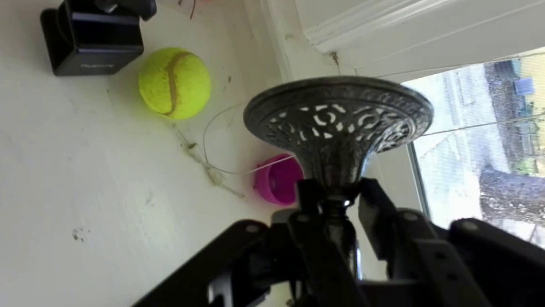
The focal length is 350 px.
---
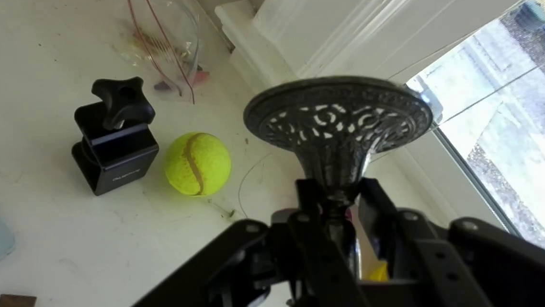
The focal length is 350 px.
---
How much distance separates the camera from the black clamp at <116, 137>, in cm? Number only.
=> 27.9
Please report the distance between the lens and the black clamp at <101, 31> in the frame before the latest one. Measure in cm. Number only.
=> 24.7
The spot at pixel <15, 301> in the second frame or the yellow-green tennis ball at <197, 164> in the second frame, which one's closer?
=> spot at pixel <15, 301> in the second frame
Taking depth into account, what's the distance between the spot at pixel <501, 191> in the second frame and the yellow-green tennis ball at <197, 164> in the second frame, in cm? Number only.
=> 36.1
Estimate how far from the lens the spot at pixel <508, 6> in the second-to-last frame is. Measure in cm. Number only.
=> 29.5
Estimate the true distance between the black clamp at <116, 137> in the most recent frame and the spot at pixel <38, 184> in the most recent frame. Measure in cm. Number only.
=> 8.9
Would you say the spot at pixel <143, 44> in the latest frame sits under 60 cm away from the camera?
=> Yes
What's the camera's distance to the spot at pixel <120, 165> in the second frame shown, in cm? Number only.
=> 28.3
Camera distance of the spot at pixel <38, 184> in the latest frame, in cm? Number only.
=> 30.2
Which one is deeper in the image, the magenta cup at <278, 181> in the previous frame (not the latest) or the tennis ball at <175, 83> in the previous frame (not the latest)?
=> magenta cup
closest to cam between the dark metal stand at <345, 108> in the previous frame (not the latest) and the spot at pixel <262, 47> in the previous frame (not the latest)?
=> dark metal stand at <345, 108> in the previous frame (not the latest)
